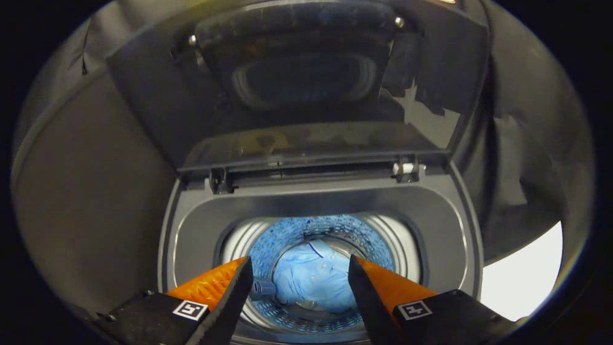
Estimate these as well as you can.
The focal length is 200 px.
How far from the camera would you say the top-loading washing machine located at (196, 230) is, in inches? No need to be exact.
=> Roughly 9 inches from the viewpoint.
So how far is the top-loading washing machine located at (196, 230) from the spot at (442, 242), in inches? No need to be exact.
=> Around 13 inches, point to point.
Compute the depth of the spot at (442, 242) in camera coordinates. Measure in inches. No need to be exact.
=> Looks like 7 inches.
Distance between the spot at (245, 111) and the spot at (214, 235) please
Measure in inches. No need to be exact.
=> They're about 8 inches apart.
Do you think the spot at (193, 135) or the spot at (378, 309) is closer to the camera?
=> Pretty sure it's the spot at (378, 309).
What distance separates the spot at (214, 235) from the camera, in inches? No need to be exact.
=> Approximately 10 inches.
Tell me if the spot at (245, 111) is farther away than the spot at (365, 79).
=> Yes.
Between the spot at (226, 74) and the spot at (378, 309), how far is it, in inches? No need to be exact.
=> I get 9 inches.
